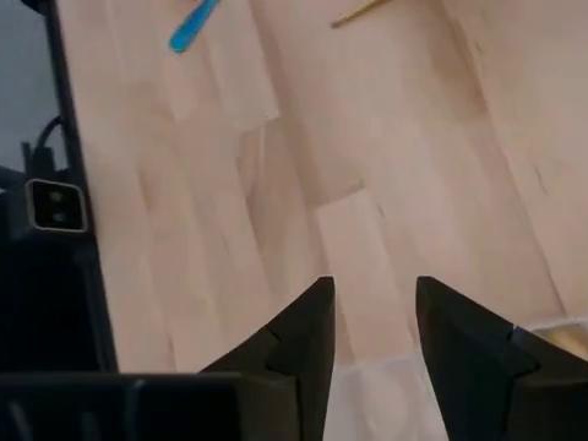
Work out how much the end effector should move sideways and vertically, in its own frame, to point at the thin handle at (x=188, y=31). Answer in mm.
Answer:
147 mm left and 91 mm up
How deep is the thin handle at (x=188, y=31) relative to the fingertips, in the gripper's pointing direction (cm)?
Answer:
28.3 cm
